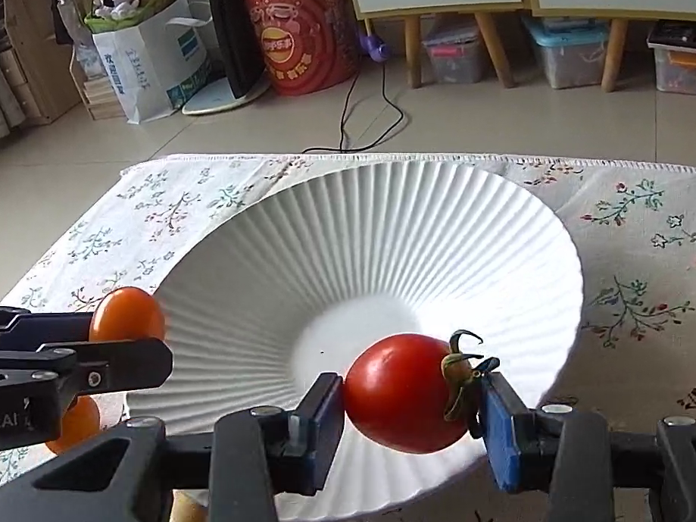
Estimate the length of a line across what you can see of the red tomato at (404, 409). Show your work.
Real size ≈ 3.1 cm
Edge pixels: (386, 338), (416, 453)
Size in the image = √((416 − 386)² + (453 − 338)²) = 119 px
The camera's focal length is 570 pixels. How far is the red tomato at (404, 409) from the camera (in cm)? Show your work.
Distance = focal length × real size / size in the image = 570 × 3.1 / 119 = 14.8 cm
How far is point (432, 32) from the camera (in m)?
1.19
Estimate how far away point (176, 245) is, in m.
0.38
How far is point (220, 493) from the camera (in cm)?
6.9
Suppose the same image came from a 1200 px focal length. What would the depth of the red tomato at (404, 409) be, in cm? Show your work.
Distance = focal length × real size / size in the image = 1200 × 3.1 / 119 = 31.3 cm
